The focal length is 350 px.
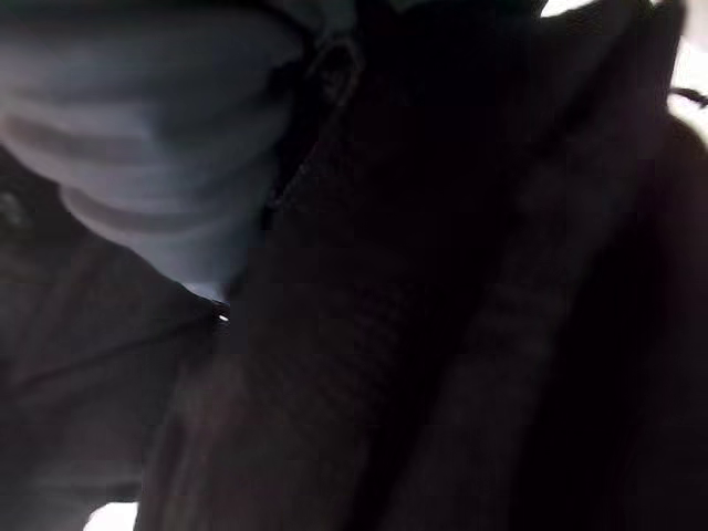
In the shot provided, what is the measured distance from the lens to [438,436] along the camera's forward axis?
5.6cm

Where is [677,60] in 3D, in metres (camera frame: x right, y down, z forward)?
(0.078, -0.051, 0.079)

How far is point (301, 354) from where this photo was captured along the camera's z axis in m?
0.070

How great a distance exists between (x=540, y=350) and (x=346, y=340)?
3.2 centimetres

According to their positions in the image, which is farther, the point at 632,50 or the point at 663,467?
the point at 632,50

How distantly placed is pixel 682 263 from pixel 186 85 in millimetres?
87

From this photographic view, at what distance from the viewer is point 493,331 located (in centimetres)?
6.0

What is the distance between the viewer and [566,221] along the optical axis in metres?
0.064

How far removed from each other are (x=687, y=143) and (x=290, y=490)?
10.0 cm

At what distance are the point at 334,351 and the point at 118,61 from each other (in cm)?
5.9

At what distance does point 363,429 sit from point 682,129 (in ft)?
0.287

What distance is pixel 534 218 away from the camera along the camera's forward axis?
0.212 ft

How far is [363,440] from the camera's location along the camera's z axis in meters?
0.059

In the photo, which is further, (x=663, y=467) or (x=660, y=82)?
(x=660, y=82)

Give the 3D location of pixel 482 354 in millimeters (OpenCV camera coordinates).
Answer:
(25, 12, 59)

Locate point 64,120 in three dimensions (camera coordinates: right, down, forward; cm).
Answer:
(-4.7, -2.8, 6.1)

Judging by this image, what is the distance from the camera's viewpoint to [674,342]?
5.2 centimetres

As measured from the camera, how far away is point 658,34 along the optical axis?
2.87 inches

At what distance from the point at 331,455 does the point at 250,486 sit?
0.021 metres

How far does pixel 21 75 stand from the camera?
5.5cm

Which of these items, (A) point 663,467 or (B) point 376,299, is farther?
(B) point 376,299
